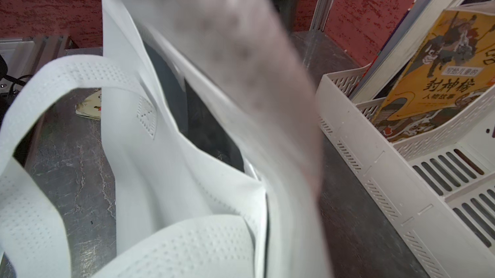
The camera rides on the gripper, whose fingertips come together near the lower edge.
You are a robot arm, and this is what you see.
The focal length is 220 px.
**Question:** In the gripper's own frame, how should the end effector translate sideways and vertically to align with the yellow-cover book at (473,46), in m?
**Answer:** right: 0.263 / up: 0.060

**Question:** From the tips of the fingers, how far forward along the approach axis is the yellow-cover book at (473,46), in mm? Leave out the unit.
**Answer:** 224

